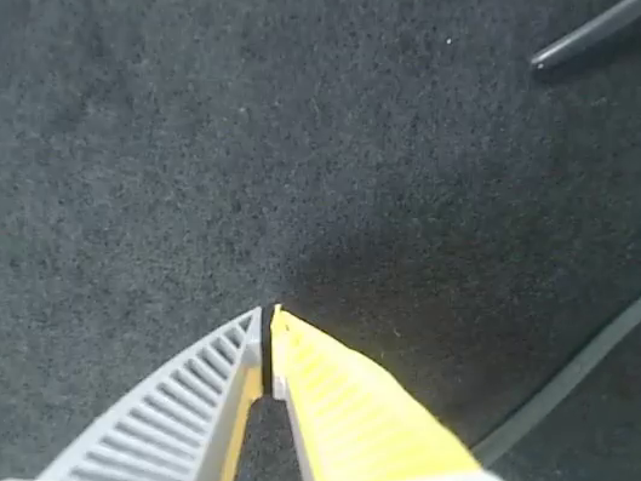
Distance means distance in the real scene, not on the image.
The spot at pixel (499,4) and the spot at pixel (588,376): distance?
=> 88 millimeters
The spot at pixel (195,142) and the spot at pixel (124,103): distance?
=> 19 millimeters
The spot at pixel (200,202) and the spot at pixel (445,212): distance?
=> 57 millimeters
